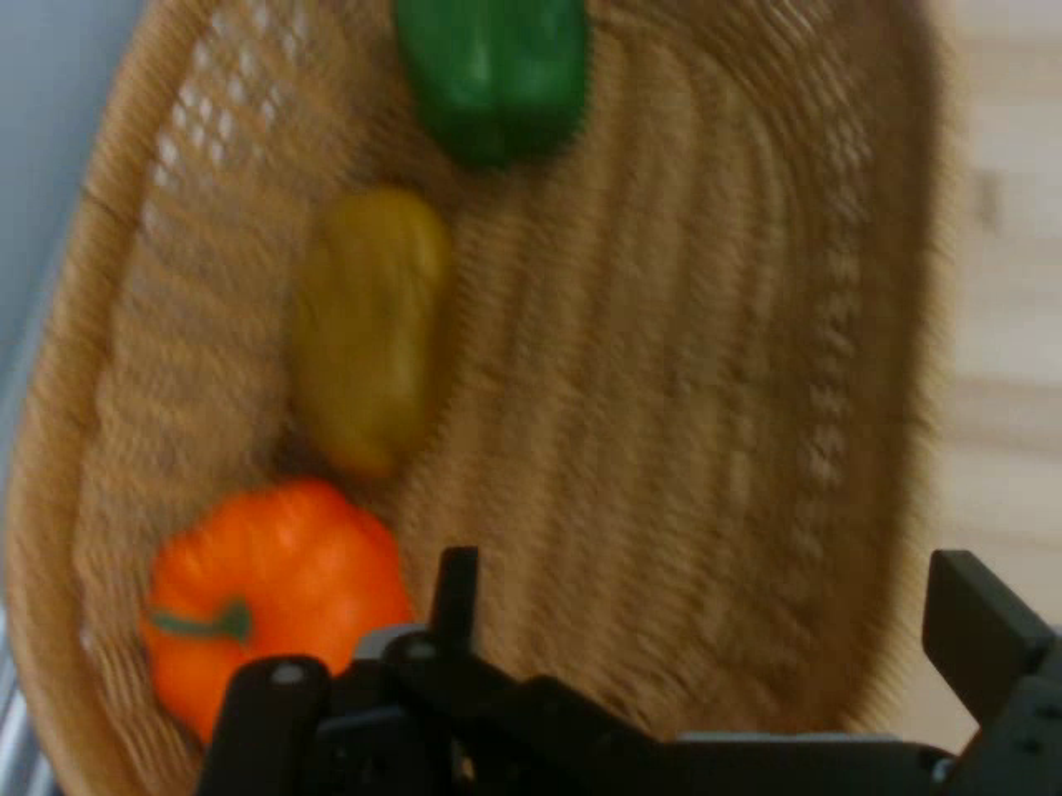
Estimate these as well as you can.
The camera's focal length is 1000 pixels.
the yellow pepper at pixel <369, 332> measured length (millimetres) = 93
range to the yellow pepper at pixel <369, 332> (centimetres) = 30
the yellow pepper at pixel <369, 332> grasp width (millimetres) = 50
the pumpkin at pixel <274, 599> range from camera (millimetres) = 298
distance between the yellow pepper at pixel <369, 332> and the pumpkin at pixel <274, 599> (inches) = 3
